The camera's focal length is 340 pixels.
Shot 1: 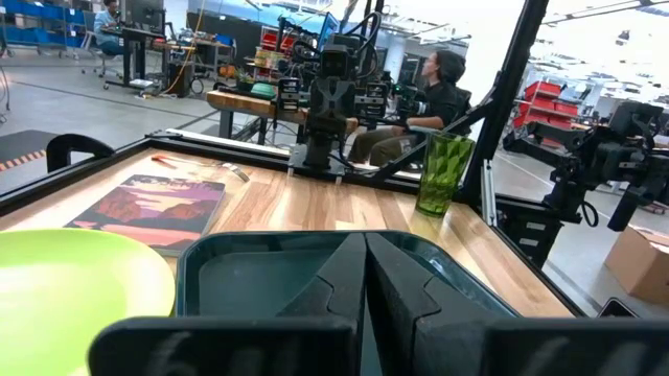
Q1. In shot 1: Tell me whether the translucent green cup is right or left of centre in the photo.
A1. right

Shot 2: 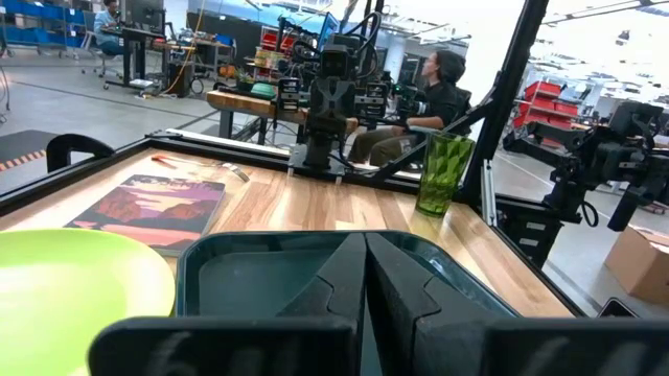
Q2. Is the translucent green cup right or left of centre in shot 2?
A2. right

